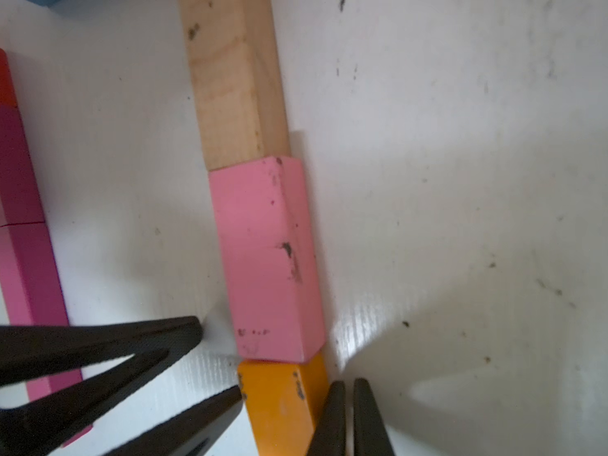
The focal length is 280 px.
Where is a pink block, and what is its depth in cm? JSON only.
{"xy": [258, 190], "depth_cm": 8.4}
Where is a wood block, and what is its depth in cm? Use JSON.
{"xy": [228, 28], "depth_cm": 8.1}
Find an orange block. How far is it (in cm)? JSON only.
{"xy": [285, 390], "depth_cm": 8.7}
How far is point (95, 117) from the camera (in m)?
0.128
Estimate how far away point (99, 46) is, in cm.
12.1
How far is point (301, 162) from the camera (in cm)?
8.9
